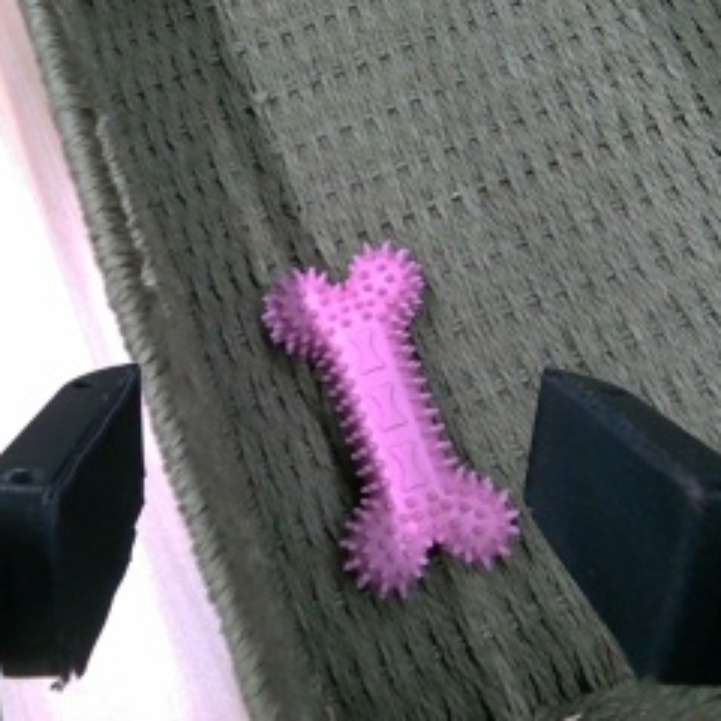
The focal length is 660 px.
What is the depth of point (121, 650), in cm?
24.3
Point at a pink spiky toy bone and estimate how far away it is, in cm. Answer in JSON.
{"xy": [389, 422], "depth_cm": 21.9}
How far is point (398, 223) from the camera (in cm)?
26.5
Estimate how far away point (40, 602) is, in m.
0.070
